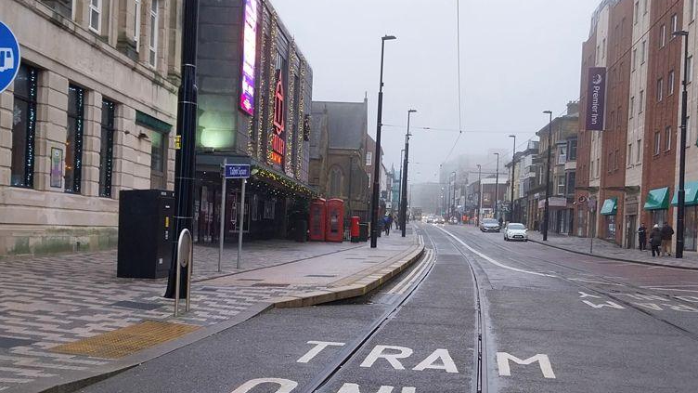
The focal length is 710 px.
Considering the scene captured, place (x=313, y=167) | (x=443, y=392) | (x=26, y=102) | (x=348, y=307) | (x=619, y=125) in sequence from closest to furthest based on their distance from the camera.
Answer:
(x=443, y=392), (x=348, y=307), (x=26, y=102), (x=619, y=125), (x=313, y=167)

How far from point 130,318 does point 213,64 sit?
22.4m

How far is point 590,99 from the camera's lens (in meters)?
52.4

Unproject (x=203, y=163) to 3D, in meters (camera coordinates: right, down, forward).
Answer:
(-5.41, -1.20, 26.77)

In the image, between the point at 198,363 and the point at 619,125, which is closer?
the point at 198,363

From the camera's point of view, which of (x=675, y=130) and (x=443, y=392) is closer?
(x=443, y=392)

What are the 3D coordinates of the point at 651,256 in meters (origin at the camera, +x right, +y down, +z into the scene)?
(13.63, 2.72, 31.44)

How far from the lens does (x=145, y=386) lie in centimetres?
576

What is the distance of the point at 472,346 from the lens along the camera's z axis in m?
7.88

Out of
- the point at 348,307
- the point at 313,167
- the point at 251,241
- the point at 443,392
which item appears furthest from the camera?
the point at 313,167

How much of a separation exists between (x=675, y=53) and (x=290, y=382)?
3714 centimetres

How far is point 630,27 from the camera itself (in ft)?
157

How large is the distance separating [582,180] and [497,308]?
51876 millimetres

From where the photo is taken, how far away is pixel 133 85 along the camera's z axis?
2176 cm

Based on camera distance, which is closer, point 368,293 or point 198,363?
point 198,363

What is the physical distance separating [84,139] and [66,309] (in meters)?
11.0

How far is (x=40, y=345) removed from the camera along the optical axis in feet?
22.6

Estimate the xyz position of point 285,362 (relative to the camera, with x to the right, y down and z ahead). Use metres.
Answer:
(-0.60, 1.58, 6.72)

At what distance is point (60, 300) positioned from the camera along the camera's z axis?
994 centimetres

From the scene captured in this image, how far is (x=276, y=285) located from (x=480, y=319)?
4247 millimetres

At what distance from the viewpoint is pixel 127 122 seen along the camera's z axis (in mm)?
21388

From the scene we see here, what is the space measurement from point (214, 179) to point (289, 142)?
1331cm

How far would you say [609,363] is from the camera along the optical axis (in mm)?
7105
